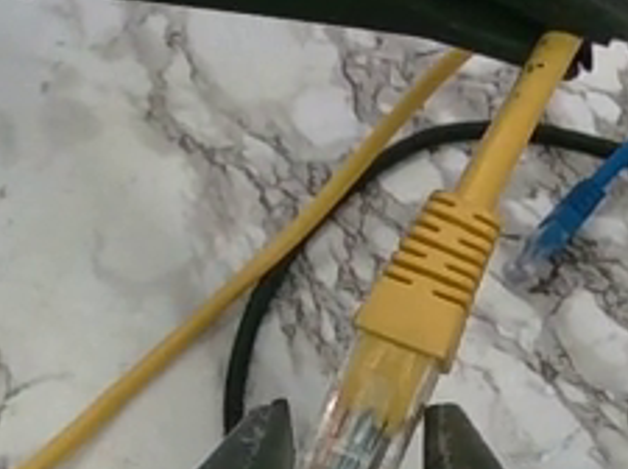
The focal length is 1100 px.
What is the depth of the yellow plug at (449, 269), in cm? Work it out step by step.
Physical size ≈ 1.1 cm
Opposite edges: (399, 249), (479, 281)
Apparent size = √((479 - 399)² + (281 - 249)²) = 86 px
Distance from the camera = focal length × physical size / apparent size = 1100 × 1.1 / 86 = 14.1 cm
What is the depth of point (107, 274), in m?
0.35
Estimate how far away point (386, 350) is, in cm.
14.1
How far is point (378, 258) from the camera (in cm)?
35.8
